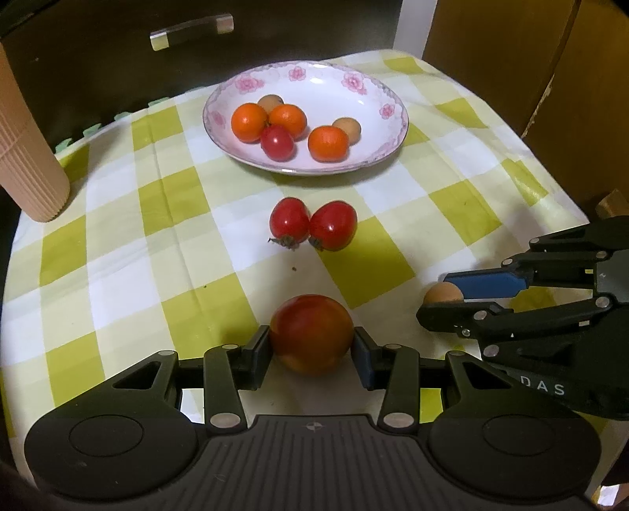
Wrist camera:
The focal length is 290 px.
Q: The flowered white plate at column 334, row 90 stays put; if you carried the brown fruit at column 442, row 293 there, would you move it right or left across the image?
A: Left.
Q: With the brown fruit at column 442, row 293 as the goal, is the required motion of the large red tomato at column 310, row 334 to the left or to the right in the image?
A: Right.
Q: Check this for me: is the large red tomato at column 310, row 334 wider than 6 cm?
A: No.
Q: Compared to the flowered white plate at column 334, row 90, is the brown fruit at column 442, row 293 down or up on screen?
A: Down.
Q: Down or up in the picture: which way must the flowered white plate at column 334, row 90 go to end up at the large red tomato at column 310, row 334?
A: Down.
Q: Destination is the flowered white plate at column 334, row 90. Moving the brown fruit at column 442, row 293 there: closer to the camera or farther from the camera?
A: Farther.
